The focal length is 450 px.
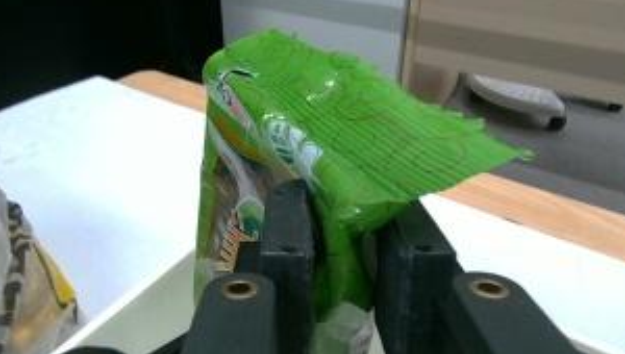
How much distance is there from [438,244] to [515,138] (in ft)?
5.59

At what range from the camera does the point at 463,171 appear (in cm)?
8.6

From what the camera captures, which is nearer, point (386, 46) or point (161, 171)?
point (161, 171)

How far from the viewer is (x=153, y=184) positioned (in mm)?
396

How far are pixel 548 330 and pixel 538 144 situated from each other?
170.6 centimetres

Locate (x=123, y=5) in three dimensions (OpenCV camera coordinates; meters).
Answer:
(-0.576, -0.524, 1.369)

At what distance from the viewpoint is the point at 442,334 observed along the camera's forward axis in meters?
0.08

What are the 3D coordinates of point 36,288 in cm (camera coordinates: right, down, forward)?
(-15.3, 6.2, 24.3)

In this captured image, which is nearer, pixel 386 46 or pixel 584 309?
pixel 584 309

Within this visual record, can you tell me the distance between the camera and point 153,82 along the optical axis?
0.62m

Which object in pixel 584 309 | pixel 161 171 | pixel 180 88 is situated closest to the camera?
pixel 584 309

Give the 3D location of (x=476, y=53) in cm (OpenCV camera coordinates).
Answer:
(46.4, -35.3, 131.3)

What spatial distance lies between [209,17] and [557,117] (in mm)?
1295

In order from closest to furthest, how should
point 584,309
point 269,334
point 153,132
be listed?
point 269,334 < point 584,309 < point 153,132

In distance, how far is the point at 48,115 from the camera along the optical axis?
509mm

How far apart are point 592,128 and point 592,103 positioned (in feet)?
0.59

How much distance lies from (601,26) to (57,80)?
4.711 ft

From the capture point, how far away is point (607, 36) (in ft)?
3.68

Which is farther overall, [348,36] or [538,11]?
[348,36]

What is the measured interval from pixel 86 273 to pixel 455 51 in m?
1.26

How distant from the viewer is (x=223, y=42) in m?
1.51

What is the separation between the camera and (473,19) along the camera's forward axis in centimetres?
126.9

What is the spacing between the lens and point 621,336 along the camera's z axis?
0.27 meters
